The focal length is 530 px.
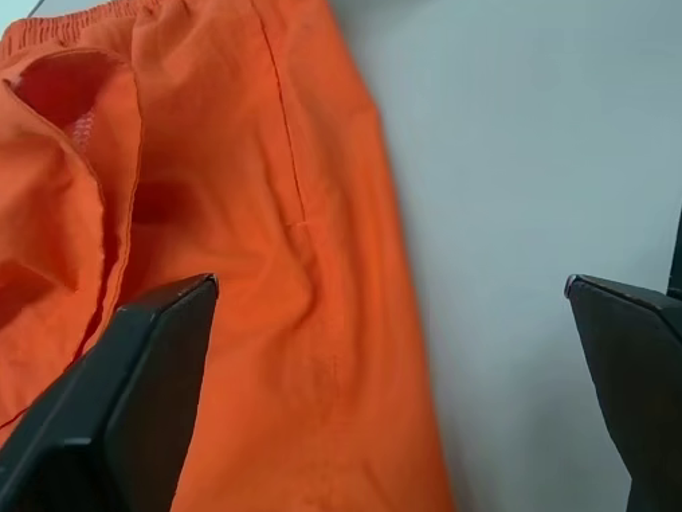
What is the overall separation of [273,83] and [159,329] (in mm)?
179

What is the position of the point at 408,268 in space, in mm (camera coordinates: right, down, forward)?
(23, 4, 183)

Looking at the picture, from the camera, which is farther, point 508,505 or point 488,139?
point 488,139

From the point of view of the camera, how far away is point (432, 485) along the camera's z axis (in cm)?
15.1

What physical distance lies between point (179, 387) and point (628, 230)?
0.154 metres

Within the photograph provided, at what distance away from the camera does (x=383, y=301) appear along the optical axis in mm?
181

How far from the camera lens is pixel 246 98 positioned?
234 mm

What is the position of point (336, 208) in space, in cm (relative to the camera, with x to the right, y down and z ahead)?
(-0.2, -1.7, 19.9)

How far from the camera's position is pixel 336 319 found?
0.185 m

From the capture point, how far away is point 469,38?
0.234 metres

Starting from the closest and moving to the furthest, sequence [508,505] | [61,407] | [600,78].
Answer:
1. [61,407]
2. [508,505]
3. [600,78]

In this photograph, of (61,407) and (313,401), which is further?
(313,401)

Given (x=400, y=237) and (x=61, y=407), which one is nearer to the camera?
(x=61, y=407)

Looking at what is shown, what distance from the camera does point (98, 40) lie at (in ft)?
0.831

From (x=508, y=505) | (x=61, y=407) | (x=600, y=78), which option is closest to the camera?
(x=61, y=407)

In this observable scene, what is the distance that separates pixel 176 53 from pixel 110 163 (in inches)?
3.45

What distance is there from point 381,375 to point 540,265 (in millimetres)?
64

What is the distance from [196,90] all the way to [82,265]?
9.4 centimetres

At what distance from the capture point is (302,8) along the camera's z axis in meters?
0.240

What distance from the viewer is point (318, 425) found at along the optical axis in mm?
170

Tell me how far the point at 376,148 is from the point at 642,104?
99mm

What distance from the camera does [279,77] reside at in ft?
0.759

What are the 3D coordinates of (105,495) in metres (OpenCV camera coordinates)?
(-0.028, 0.028, 0.061)
